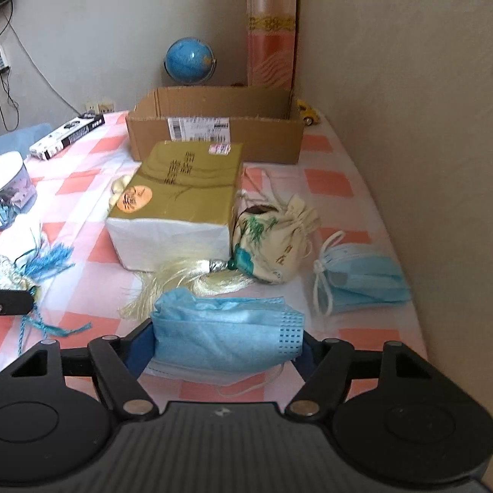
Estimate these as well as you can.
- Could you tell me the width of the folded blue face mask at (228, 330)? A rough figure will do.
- 0.04 metres wide.
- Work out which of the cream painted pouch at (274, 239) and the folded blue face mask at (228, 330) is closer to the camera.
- I'd say the folded blue face mask.
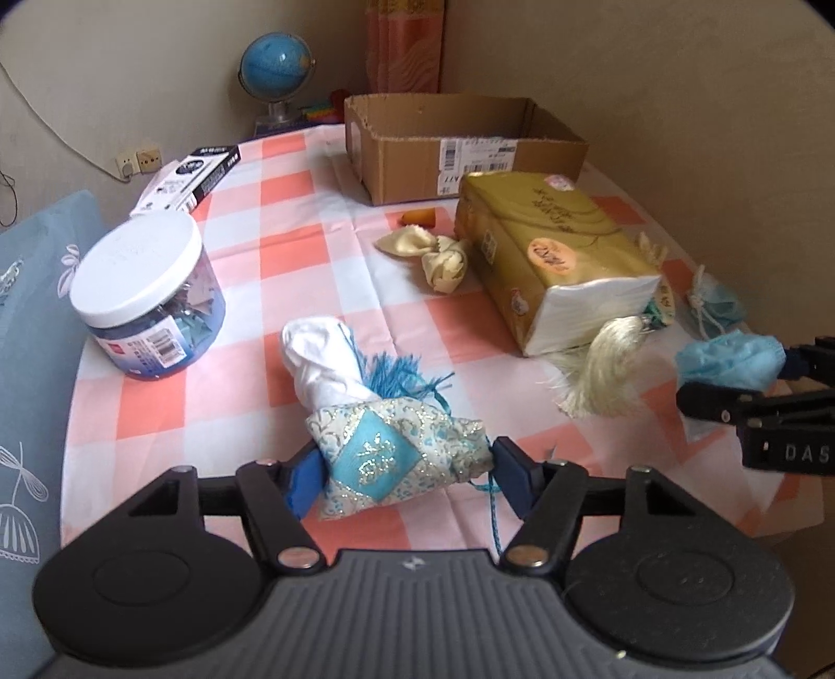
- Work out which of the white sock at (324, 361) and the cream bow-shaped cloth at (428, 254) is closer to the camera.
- I'd say the white sock.
